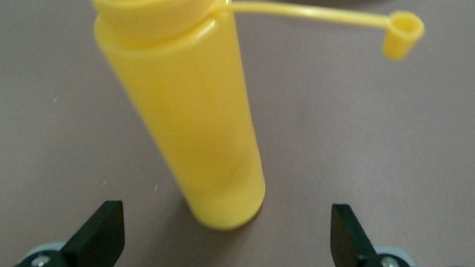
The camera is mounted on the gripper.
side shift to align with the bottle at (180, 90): Left by 1.2 centimetres.
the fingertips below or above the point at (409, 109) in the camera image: Below.
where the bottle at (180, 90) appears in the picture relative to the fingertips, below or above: Above.
